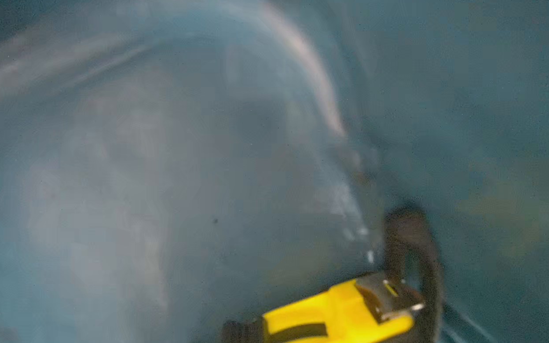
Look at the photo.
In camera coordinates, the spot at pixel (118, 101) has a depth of 72 millimeters.
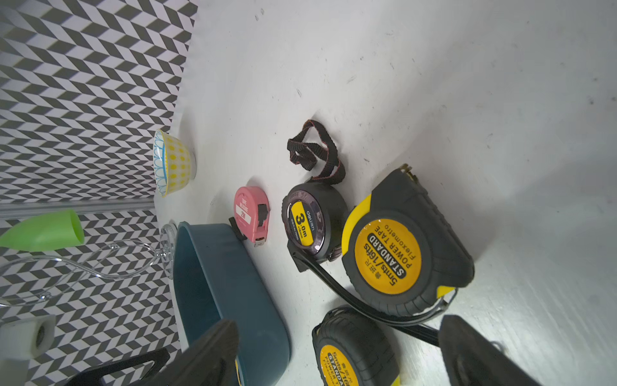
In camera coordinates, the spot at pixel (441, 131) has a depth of 129 millimeters.
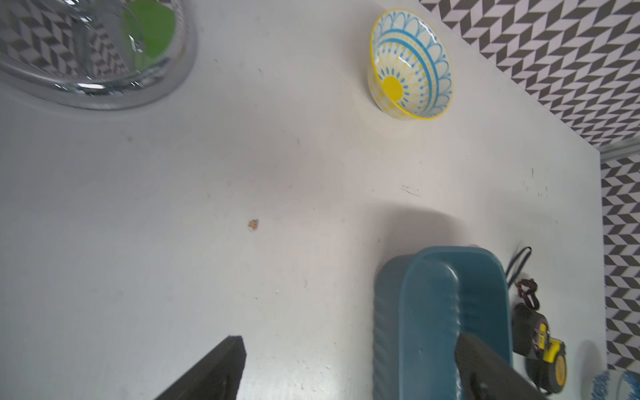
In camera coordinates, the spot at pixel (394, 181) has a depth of 318 millimeters.
